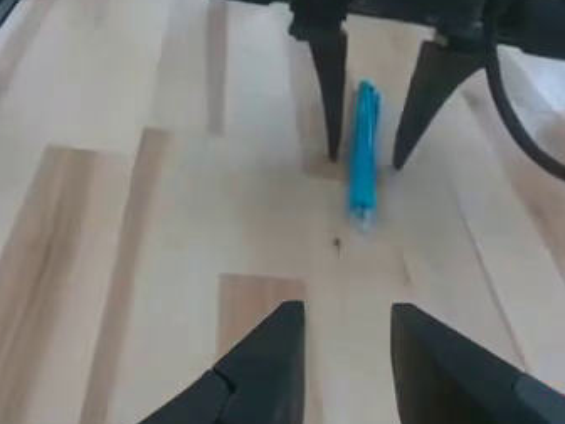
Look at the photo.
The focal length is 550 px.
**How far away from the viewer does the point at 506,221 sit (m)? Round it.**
0.31

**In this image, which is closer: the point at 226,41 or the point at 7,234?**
point at 7,234

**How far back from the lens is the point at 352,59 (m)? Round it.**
0.42

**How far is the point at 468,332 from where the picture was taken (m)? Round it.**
0.24

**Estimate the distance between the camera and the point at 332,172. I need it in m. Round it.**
0.31

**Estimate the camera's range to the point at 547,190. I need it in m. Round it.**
0.34

